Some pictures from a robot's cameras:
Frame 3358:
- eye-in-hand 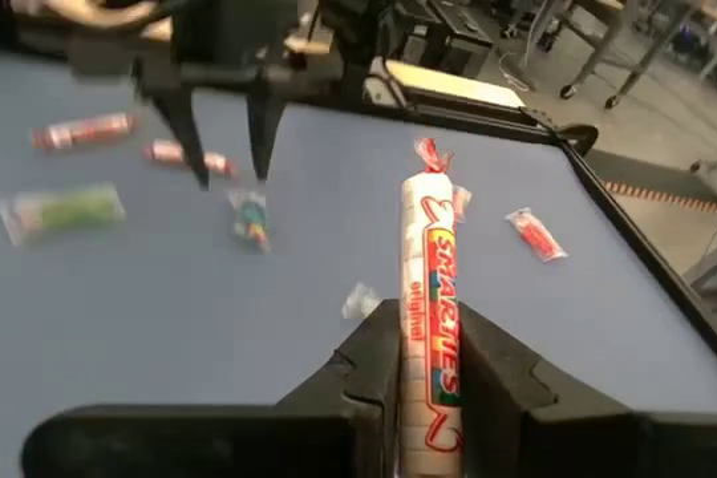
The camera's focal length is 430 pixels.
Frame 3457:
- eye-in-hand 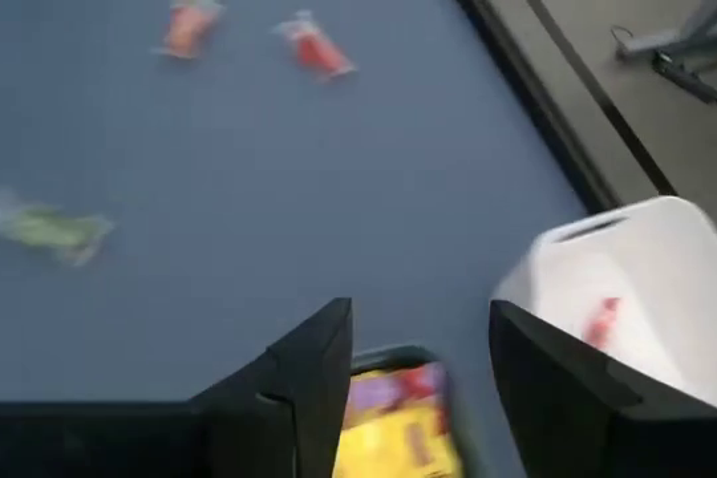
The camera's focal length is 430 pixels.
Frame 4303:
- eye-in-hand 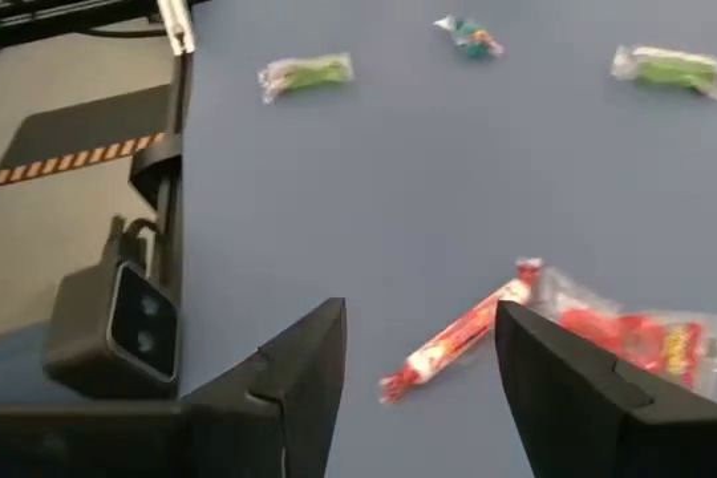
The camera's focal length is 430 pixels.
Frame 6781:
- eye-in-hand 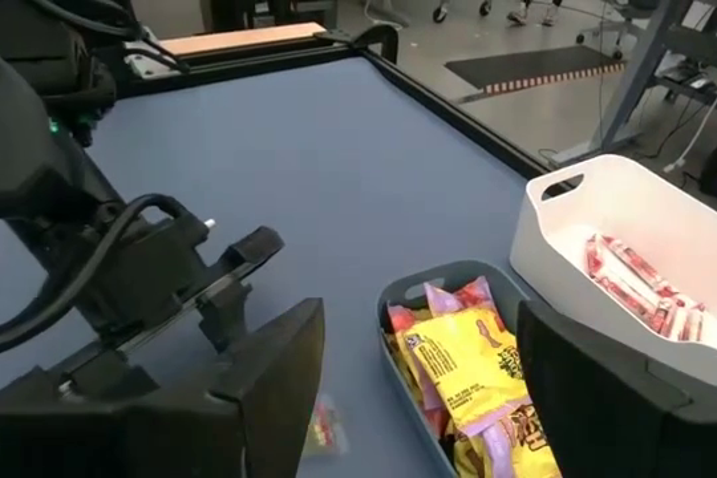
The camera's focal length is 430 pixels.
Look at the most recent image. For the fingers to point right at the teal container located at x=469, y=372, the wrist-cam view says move down.
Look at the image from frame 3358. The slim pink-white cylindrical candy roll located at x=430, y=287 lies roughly 2.3 cm from the fingertips.
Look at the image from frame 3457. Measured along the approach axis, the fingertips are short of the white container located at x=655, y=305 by 19.7 cm.
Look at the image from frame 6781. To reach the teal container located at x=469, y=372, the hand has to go right.
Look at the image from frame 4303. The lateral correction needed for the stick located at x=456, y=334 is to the right.
